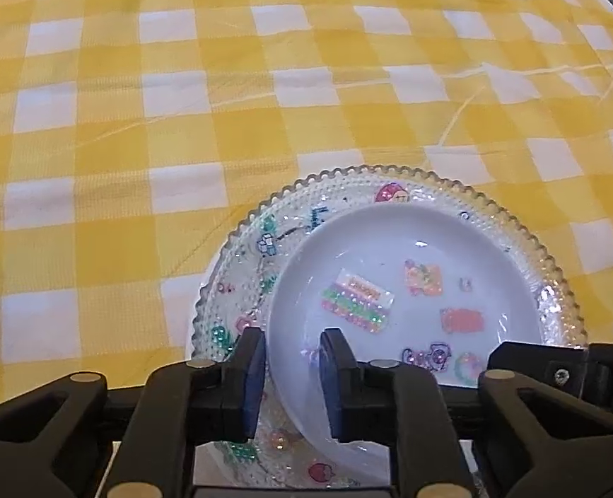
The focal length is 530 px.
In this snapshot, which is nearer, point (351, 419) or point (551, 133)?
point (351, 419)

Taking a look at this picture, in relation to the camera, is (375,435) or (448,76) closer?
(375,435)

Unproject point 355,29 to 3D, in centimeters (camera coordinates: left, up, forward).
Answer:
(-2.9, 12.7, 28.8)

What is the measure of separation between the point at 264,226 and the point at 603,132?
0.749 feet

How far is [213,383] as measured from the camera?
106 millimetres

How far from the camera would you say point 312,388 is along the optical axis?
16.1 centimetres

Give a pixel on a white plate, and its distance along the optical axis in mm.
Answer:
(402, 283), 183 mm

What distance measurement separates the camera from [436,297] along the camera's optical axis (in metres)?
0.182

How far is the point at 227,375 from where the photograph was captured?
11.1 centimetres

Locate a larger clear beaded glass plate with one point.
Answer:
[261,240]

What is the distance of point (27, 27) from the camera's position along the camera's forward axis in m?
0.248

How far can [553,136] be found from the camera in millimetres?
274

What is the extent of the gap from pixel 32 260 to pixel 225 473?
10.9 cm

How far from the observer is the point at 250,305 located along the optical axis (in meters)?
0.176

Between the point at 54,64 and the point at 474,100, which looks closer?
the point at 54,64

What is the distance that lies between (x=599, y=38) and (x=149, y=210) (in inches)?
14.10

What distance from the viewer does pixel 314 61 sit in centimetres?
26.7

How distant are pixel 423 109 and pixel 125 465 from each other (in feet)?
0.781

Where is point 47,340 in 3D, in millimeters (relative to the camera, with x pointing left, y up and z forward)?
(94, -35, 175)
